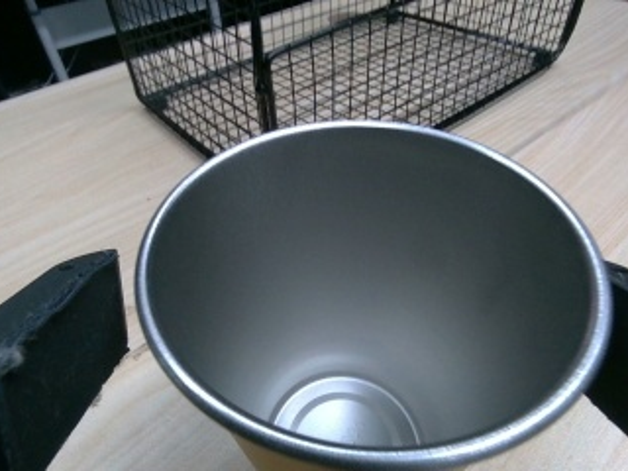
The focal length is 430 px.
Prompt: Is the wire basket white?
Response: No, it's black.

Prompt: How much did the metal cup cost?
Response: I can't tell its price from a photo.

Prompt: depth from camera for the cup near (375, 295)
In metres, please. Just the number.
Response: 0.131

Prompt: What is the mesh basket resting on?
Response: It's resting on the light wooden tabletop.

